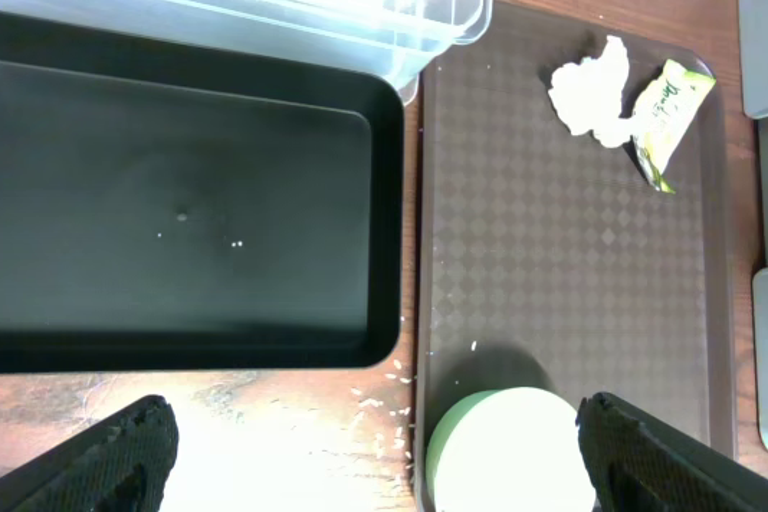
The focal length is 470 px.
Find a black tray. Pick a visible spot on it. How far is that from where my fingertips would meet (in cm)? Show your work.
Where the fingertips would meet: at (370, 419), depth ≈ 9.5 cm
Black tray: at (158, 180), depth ≈ 29.1 cm
Forward = object depth - fingertip depth = 29.1 - 9.5 = 19.6 cm
Right of the fingertips ≈ -13.4 cm
Down from the fingertips ≈ -7.9 cm
Distance = sqrt(forward^2 + right^2 + down^2) = sqrt(19.6^2 + (-13.4)^2 + (-7.9)^2) = 25.0 cm
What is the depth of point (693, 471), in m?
0.064
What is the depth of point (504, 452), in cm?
30.4
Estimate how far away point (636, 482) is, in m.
0.078
